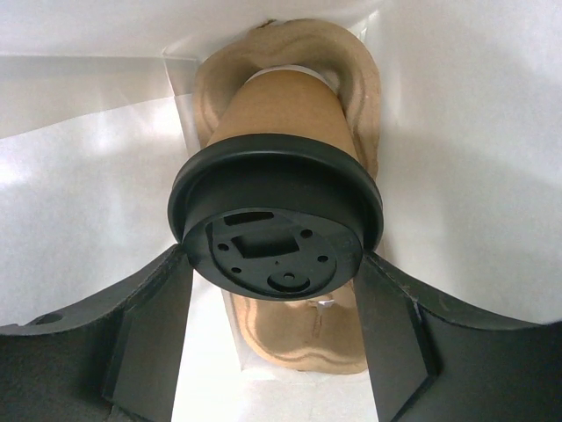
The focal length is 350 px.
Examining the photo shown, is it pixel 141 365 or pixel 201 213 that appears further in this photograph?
pixel 201 213

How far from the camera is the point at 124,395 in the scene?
0.08m

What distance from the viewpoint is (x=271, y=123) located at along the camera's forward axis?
131 mm

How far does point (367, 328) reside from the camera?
124mm

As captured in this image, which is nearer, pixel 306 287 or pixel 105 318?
pixel 105 318

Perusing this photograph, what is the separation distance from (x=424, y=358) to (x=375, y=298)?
38 mm

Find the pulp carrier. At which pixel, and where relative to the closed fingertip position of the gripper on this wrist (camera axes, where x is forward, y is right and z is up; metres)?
(356, 97), offset (0.034, 0.043, 0.080)

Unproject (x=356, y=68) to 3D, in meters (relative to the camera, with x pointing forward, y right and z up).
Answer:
(0.176, 0.038, 0.074)

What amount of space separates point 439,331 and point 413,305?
1.5 centimetres

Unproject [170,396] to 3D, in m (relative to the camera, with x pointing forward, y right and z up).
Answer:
(0.112, -0.037, -0.060)

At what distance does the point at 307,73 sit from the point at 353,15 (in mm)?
48

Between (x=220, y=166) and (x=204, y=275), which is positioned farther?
(x=204, y=275)

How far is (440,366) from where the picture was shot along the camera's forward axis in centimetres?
7.0

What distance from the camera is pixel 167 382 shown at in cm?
10.9

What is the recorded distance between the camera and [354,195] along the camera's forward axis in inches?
4.78

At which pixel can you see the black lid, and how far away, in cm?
(272, 180), 10.9 cm

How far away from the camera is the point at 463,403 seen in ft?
0.21

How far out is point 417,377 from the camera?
0.08 meters

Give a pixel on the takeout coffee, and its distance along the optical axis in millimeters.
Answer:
(285, 105), 145 millimeters

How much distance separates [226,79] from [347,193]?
0.12 metres
